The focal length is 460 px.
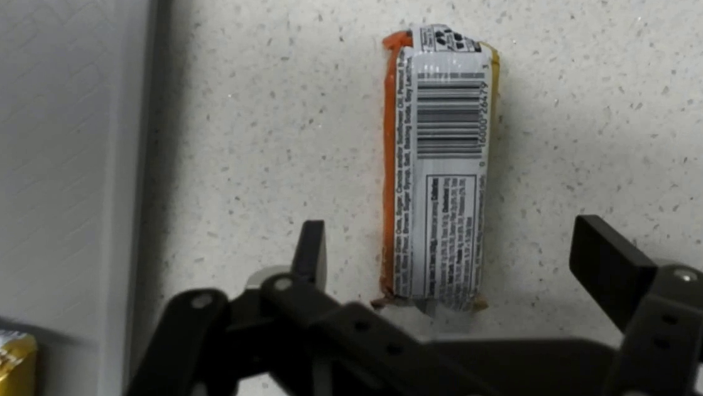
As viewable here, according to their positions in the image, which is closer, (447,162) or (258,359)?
(258,359)

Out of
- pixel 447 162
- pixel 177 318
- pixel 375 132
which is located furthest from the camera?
pixel 375 132

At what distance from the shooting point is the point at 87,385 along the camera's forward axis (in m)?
0.222

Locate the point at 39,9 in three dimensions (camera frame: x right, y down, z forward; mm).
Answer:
(-123, -74, 182)

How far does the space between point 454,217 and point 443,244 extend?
12 mm

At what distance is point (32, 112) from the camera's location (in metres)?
0.191

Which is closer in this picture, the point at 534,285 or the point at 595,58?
the point at 595,58

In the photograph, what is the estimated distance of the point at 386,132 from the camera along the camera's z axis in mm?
176

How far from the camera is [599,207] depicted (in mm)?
204

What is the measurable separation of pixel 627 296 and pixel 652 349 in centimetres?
5.0

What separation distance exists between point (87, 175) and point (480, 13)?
0.178m

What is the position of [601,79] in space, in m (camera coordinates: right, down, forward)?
(0.106, -0.050, 0.190)

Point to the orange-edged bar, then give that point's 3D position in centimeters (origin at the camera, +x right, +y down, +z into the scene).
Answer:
(441, 171), at (3.4, -1.0, 17.3)

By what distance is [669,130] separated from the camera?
0.195 meters

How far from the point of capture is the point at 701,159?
0.649 ft

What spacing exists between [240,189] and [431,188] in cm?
8.4

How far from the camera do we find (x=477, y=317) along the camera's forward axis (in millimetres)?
217

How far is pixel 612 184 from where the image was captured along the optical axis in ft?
0.660
